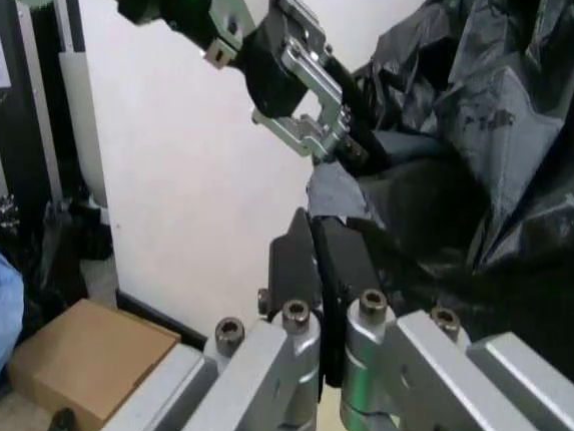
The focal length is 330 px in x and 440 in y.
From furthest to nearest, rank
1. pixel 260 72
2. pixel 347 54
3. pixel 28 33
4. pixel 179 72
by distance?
pixel 28 33 > pixel 179 72 > pixel 347 54 > pixel 260 72

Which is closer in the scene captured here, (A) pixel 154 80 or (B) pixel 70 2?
(A) pixel 154 80

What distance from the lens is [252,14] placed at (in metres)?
0.179

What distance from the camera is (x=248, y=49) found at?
186 mm

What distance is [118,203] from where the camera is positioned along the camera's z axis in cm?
75.5

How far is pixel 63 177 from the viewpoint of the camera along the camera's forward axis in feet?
3.685

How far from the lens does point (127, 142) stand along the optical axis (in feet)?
2.261

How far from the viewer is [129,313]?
74.7 centimetres

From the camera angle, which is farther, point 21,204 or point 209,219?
point 21,204

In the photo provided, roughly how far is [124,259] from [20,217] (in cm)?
48.5

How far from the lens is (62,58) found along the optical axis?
1.016 metres

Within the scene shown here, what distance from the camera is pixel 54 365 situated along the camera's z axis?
2.030 feet

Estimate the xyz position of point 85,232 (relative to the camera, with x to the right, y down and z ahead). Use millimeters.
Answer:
(-696, 43, 1096)

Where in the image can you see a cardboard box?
[89, 356]

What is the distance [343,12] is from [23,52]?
1008 millimetres

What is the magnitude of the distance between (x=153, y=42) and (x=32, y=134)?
0.681 meters

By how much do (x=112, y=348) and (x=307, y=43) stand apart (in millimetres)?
654

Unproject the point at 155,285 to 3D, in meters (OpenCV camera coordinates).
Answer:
(-0.308, 0.122, 0.750)
